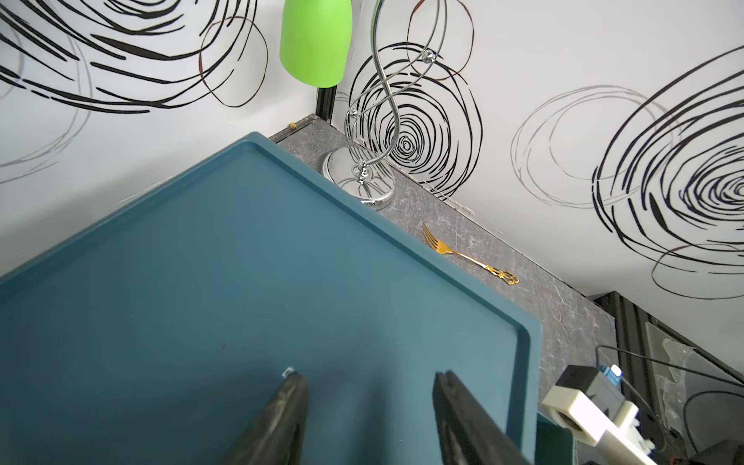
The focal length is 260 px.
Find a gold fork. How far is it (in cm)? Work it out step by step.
Pixel: (502, 275)
Edge pixels: (423, 233), (512, 284)
Span in pixels = √((512 - 423)² + (284 - 233)²) = 103 px
Real span ≈ 18.2 cm
Distance from the camera = focal length × real span / span in pixels = 260 × 18.2 / 103 = 45.9 cm
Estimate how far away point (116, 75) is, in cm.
28.7
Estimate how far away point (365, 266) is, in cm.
14.3
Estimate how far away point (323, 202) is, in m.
0.156
